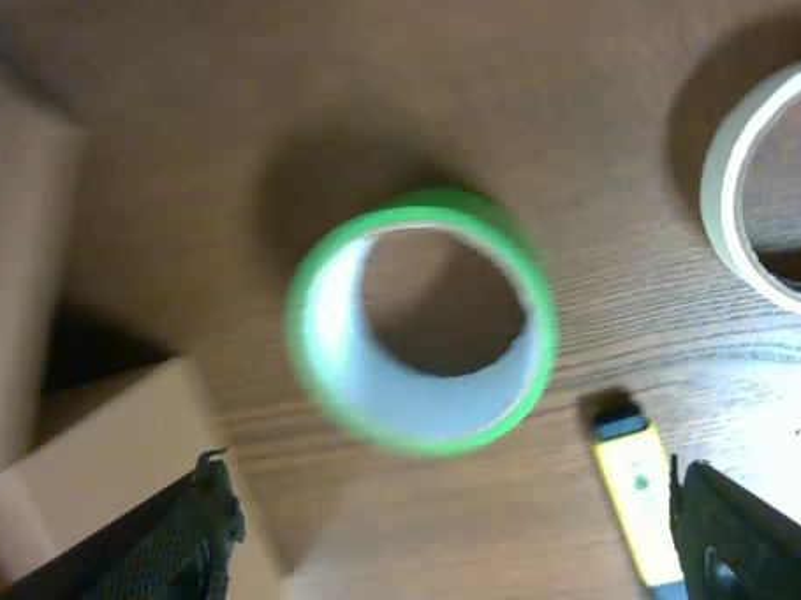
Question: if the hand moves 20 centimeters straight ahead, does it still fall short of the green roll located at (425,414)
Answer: No

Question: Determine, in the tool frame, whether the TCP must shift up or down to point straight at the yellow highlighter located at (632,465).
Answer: Down

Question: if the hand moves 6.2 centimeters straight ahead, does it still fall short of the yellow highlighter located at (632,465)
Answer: Yes

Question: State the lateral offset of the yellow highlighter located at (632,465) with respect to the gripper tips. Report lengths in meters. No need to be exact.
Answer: Right 0.07 meters

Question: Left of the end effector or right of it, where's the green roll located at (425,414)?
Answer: Left

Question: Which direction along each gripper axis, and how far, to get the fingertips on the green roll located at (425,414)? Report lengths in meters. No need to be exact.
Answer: Left 0.01 meters, down 0.07 meters, forward 0.11 meters

